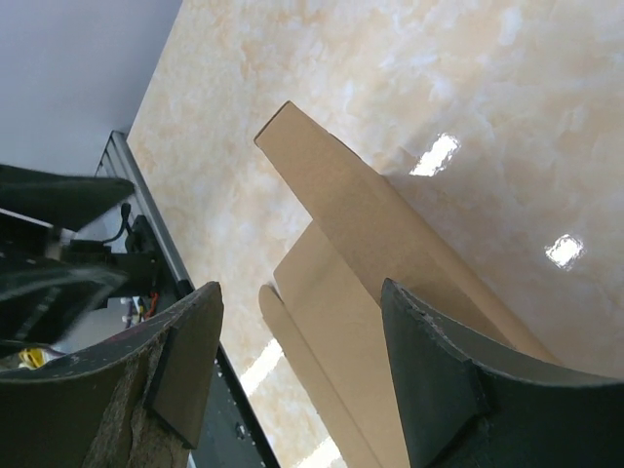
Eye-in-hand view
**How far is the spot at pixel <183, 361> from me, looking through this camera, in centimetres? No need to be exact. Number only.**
10

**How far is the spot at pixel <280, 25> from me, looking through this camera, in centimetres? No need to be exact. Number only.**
41

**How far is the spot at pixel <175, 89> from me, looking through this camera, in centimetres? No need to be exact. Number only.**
56

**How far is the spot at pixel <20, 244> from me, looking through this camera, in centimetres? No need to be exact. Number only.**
26

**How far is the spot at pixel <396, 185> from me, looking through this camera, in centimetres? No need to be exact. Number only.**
31

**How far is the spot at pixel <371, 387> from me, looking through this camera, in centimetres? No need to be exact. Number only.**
32

